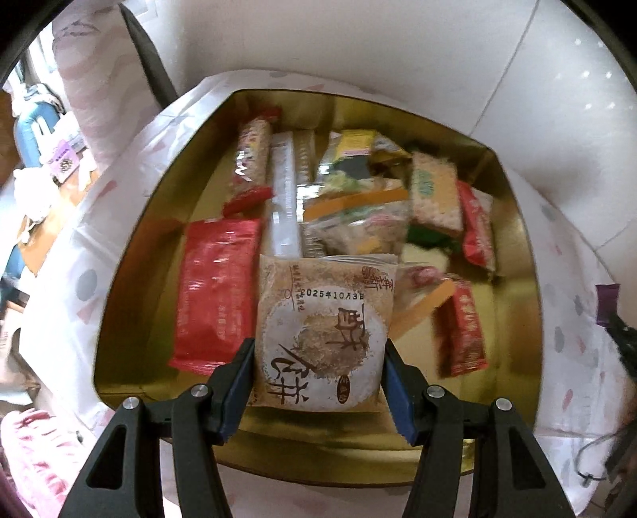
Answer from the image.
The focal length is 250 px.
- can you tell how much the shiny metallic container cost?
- No, the photo doesn't show what it cost.
- What is the depth value of the gold tin box at pixel (518, 255) in cm? Tell me briefly.
- Maybe 13.8 cm.
- For this image, determine the depth of the spot at (122, 405). [cm] Tell me briefly.
- Approximately 5.6 cm.
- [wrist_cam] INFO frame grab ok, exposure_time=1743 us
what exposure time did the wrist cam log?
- It logged an exposure time of 1743 us.
- Please compute the straight-line distance between the gold tin box at pixel (518, 255) and the tan printed snack pouch at pixel (325, 331). [cm] Tell me briefly.
- roughly 15.9 cm
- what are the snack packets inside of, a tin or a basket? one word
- Tin
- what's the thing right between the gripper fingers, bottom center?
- It's a tan snack packet with brown printing on it.
- distance from camera to the spot at (171, 195) in cm? Tell me briefly.
- Around 14.3 cm.
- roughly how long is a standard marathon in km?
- A marathon is about 42.2 km long.
